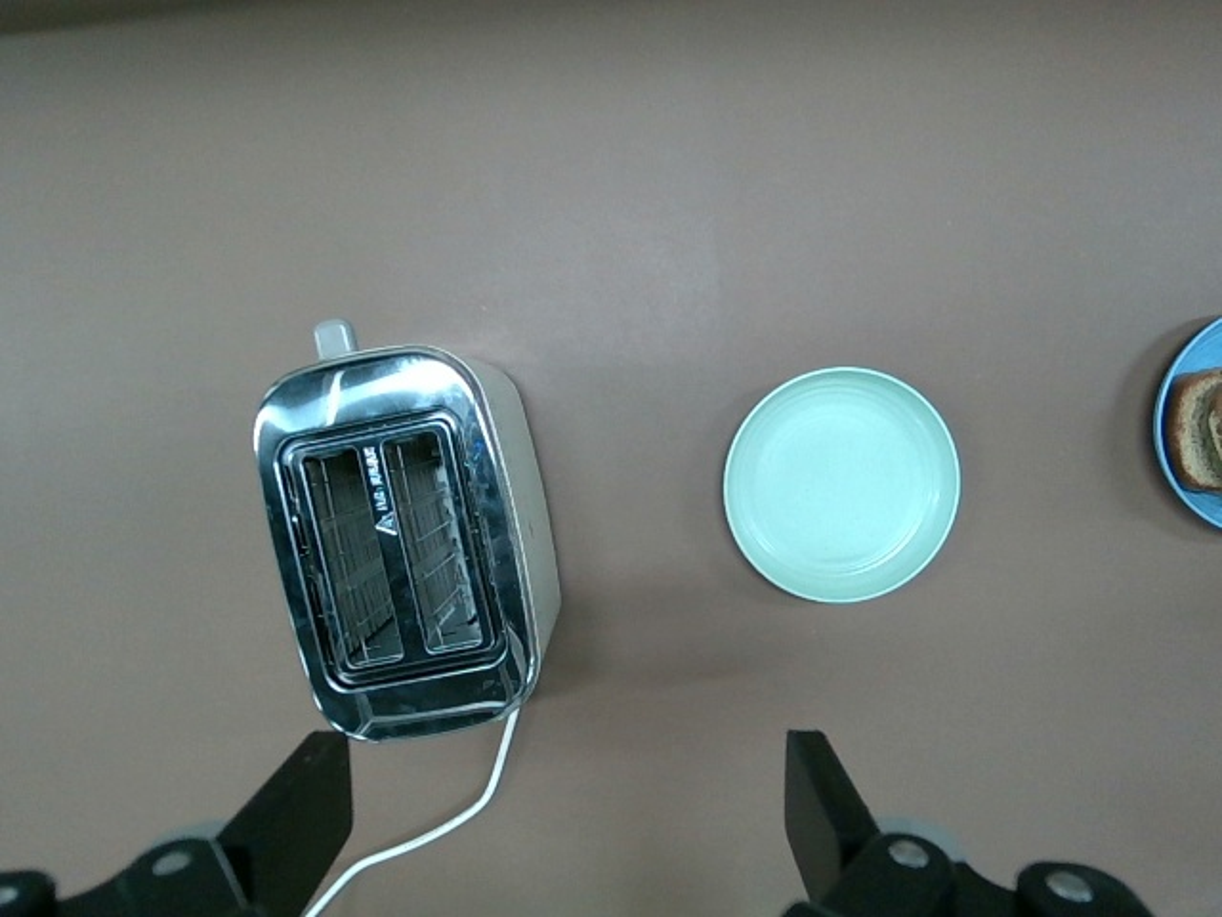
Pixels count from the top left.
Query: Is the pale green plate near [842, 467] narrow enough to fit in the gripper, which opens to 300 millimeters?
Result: Yes.
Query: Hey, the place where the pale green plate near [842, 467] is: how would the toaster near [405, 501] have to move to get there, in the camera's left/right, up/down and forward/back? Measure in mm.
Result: right 328, up 22 and forward 165
